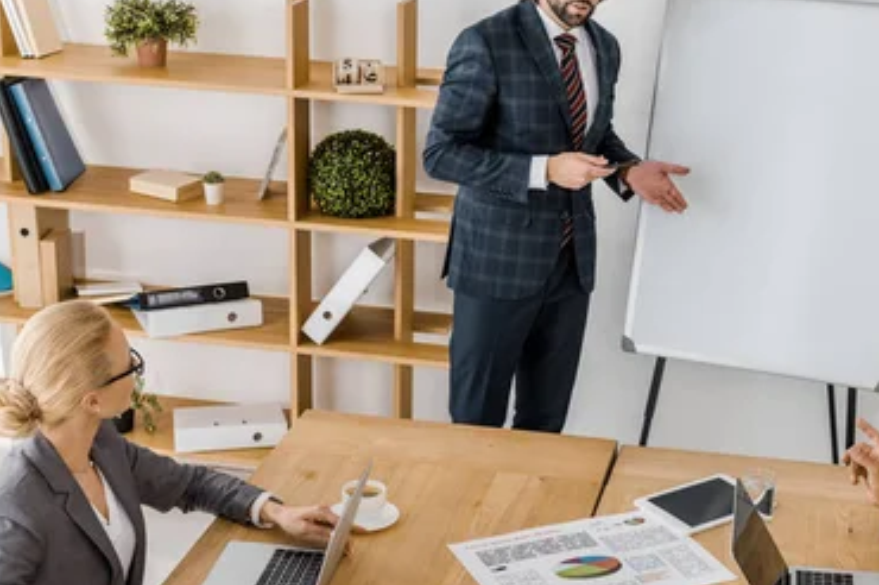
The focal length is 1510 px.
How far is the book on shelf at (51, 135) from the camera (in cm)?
435.5
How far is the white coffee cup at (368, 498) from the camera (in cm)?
289.5
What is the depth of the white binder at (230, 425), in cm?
456.2
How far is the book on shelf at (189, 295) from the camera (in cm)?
445.7
